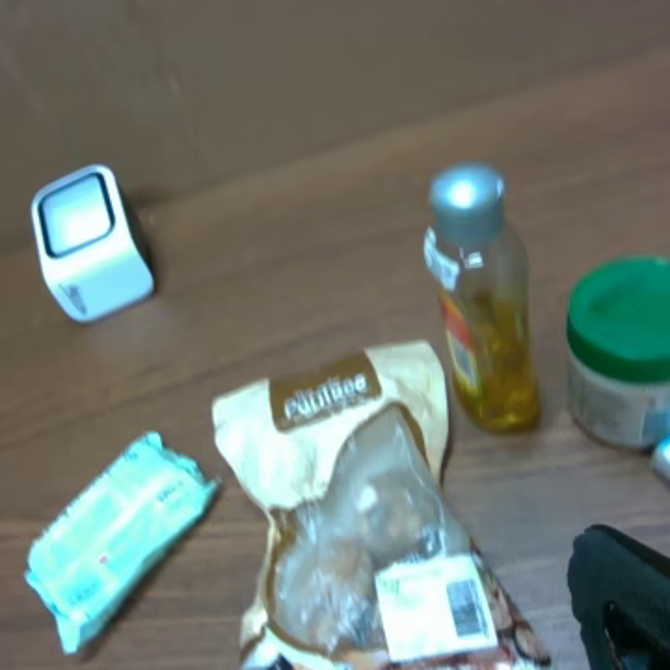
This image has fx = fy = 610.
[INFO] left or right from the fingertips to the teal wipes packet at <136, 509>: Left.
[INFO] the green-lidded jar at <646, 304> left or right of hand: Right.
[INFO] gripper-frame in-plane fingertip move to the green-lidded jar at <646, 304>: Right 17.2 centimetres and down 3.5 centimetres.
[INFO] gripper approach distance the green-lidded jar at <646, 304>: 19.5 centimetres.
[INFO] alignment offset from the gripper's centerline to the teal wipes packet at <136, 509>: Left 9.5 centimetres and down 19.2 centimetres.
